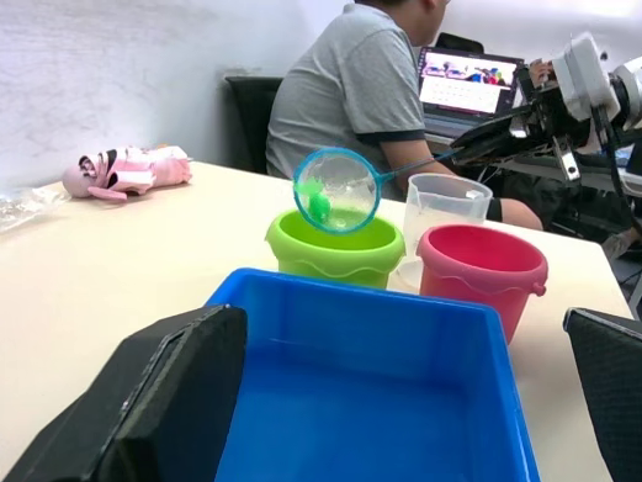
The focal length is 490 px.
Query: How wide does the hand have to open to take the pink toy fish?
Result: 6.1 centimetres
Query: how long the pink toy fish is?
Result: 16.6 centimetres
